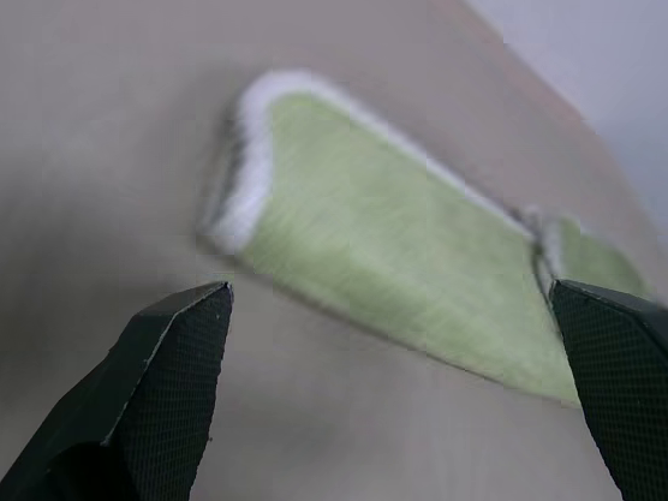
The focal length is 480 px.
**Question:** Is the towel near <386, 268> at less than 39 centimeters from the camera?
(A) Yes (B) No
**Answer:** (A)

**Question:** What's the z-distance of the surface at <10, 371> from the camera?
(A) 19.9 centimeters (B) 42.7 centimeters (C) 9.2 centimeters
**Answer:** (C)

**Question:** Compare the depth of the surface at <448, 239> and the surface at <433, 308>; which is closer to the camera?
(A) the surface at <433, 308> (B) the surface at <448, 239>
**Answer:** (A)

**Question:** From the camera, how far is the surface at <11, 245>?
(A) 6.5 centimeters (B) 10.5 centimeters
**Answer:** (B)

